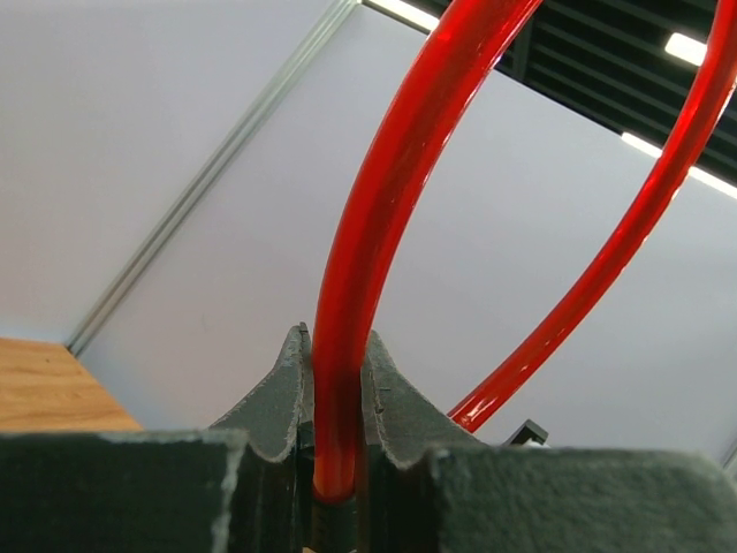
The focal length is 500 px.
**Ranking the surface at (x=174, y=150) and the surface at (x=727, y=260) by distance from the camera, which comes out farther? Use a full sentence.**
Ranking the surface at (x=174, y=150) and the surface at (x=727, y=260) by depth, the farther comes out as the surface at (x=174, y=150).

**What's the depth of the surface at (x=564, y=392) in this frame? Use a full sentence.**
Looking through the camera, the surface at (x=564, y=392) is about 79.5 centimeters away.

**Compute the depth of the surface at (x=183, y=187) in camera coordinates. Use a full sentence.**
Along the camera's viewing axis, the surface at (x=183, y=187) is 98.8 centimeters out.

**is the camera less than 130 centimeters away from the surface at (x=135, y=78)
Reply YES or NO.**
YES

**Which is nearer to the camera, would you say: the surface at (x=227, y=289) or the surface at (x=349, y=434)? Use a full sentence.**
Of the surface at (x=227, y=289) and the surface at (x=349, y=434), the one in front from the camera's view is the surface at (x=349, y=434).

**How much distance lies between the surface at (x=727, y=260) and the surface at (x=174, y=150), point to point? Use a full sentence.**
Measured in 3D, the distance from the surface at (x=727, y=260) to the surface at (x=174, y=150) is 95.1 centimeters.

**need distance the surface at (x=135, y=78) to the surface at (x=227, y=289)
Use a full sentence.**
The actual distance between the surface at (x=135, y=78) and the surface at (x=227, y=289) is close to 39.6 centimeters.

